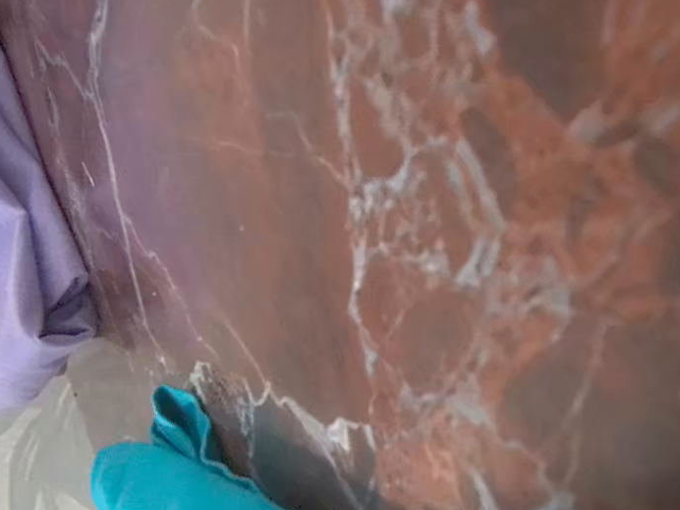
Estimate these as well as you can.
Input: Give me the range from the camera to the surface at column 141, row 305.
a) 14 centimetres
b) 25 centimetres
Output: b
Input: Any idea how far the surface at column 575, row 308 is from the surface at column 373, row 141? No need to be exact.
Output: 4 centimetres
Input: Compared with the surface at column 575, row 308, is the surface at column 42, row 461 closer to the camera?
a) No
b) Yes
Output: a
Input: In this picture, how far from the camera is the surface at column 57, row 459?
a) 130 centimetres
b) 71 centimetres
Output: b
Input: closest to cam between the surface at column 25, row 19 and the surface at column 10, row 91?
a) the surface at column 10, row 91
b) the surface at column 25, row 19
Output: b
